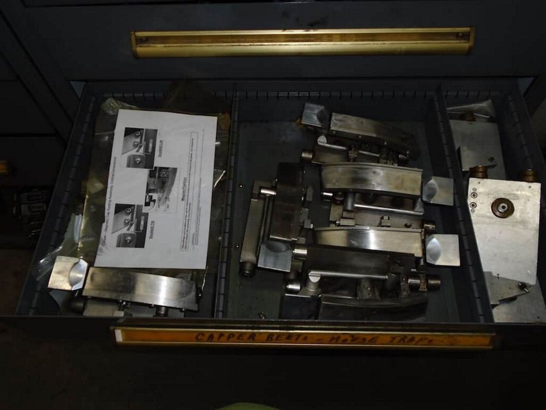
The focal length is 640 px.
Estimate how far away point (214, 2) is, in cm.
99.7
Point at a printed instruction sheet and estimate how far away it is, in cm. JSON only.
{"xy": [158, 192], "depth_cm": 112.4}
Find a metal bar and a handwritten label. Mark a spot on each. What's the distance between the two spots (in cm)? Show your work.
Metal bar: at (302, 41), depth: about 104.9 cm
Handwritten label: at (300, 338), depth: about 95.9 cm
Gap across the image: about 46.9 cm
Depth gap = 104.9 - 95.9 = 9.0 cm
Total distance = sqrt(gap across the image^2 + depth gap^2) = sqrt(46.9^2 + 9.0^2) = 47.8 cm
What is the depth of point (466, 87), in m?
1.159
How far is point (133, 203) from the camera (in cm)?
111.6
